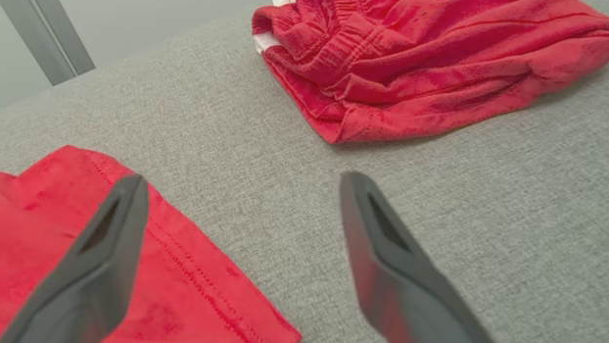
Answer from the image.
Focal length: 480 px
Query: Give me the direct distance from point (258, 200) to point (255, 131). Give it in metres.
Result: 0.054 m
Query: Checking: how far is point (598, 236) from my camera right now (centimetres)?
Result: 19.6 cm
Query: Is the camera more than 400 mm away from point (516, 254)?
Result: No
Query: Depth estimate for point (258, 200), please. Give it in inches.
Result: 9.0 in
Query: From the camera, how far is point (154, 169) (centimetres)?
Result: 26.0 cm
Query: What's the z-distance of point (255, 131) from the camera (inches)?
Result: 10.6 in
